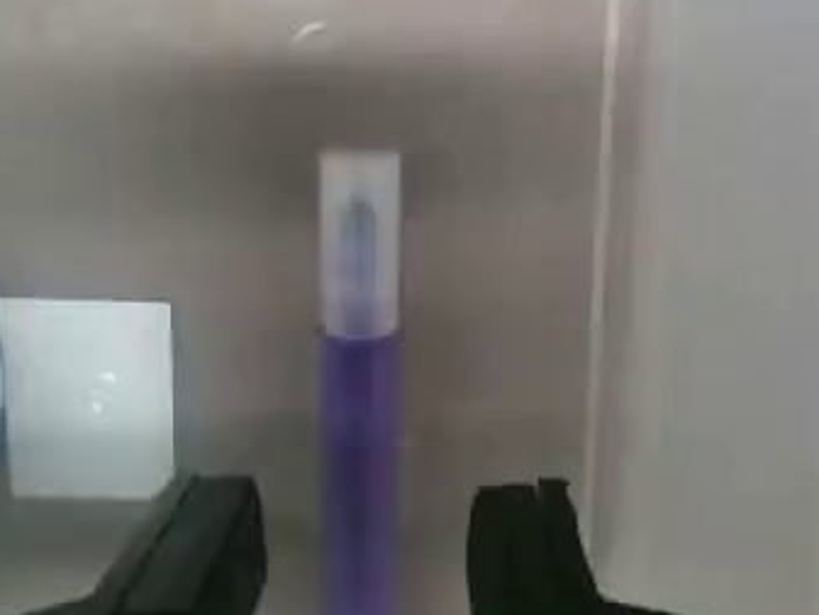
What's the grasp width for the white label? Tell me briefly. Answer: My estimate is 35 mm.
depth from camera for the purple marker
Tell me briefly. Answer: Approximately 202 mm.
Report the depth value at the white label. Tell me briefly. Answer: That's 199 mm.
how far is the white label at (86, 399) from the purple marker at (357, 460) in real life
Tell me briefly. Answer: Roughly 59 mm.
